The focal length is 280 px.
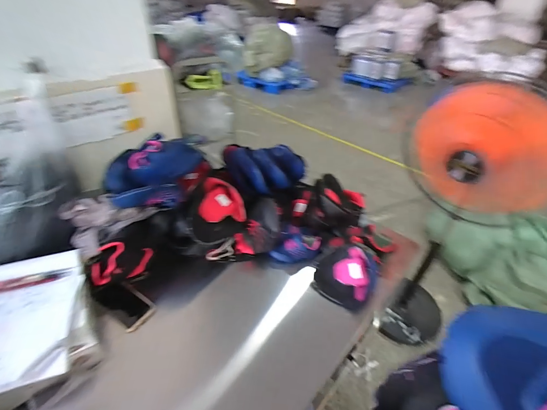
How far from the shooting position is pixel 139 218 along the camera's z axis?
0.787 metres

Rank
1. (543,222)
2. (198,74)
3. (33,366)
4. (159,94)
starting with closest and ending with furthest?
(33,366)
(159,94)
(198,74)
(543,222)

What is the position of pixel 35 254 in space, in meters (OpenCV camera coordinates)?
(-0.613, 0.128, 0.718)

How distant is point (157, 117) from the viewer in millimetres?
900

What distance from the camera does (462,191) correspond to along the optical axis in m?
1.059

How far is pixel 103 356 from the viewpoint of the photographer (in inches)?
26.66

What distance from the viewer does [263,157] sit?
0.887m

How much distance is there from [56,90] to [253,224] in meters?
0.588

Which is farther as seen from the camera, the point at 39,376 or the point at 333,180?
the point at 333,180

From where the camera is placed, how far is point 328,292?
790mm

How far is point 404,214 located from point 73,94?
2058 mm

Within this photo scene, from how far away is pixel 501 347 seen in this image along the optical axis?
25.9 cm

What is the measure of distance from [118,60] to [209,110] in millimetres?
570

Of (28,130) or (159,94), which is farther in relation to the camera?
(159,94)

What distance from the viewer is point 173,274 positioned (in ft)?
3.002

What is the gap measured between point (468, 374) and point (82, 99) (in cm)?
92.0

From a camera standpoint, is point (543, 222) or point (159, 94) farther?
point (543, 222)

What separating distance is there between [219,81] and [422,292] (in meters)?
1.530

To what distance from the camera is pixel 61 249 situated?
0.793 m

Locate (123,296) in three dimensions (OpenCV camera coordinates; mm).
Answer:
(-410, 249, 759)

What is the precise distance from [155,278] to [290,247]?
16.88 inches

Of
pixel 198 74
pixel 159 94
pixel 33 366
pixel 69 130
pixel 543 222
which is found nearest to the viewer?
pixel 33 366

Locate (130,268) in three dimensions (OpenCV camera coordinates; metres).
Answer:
(-0.394, 0.175, 0.768)
